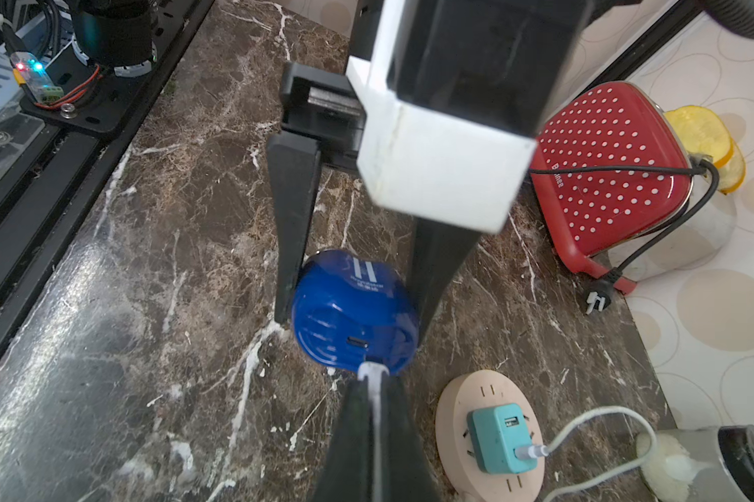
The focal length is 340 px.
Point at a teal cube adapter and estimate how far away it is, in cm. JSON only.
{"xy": [498, 423], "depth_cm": 25.6}
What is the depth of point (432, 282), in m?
0.151
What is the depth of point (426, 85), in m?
0.061
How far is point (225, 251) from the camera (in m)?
0.308
